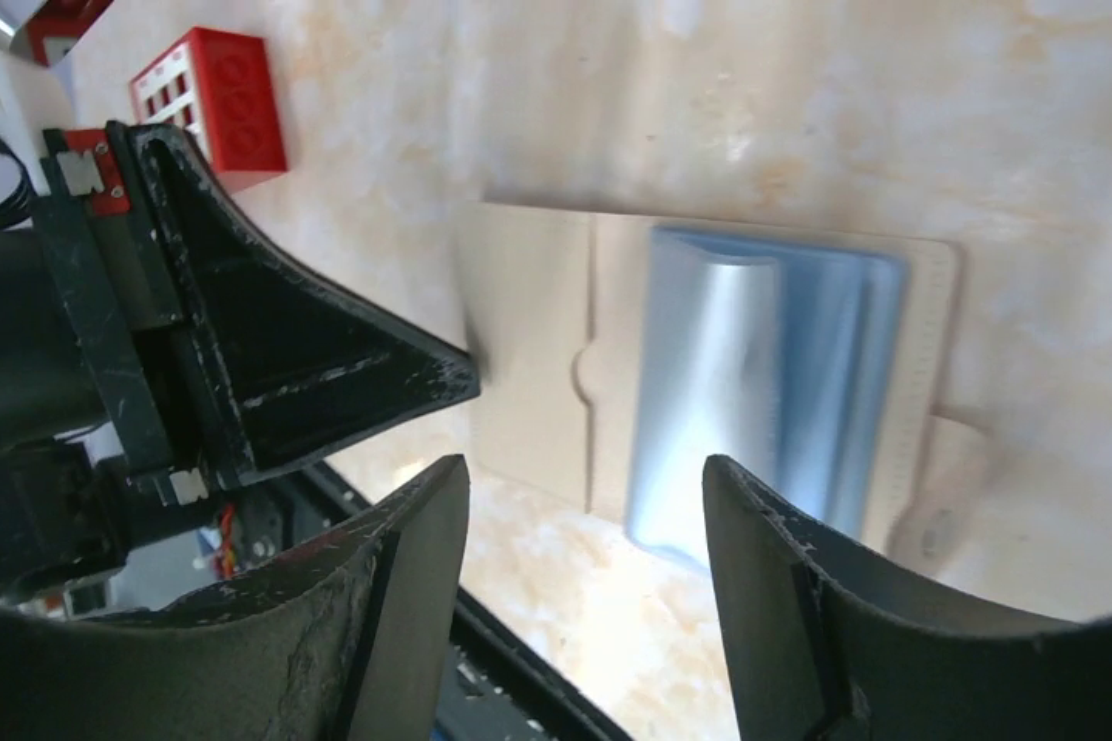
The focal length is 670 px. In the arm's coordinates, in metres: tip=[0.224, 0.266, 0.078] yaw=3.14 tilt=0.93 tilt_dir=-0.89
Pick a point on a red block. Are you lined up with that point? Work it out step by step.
Red block: pixel (204, 88)
Going straight down, the gripper lands at: (697, 424)
Gap right in the picture: about -0.255 m
Gap up in the picture: about 0.118 m
Picture right, in the arm's axes = (cos(yaw), sin(yaw)) = (cos(3.14), sin(3.14)) = (-1.000, 0.002)
Picture up, in the arm's axes = (-sin(yaw), cos(yaw)) = (-0.002, -1.000)
Move = gap right * picture right + gap up * picture up = -0.255 * (-1.000, 0.002) + 0.118 * (-0.002, -1.000) = (0.255, -0.119) m
Target = tip + move = (0.224, 0.266) + (0.255, -0.119) = (0.479, 0.147) m
Distance to move = sqrt(0.255^2 + (-0.119)^2) = 0.281 m
Lined up (within 0.02 m)? 0.281 >= 0.02, so no
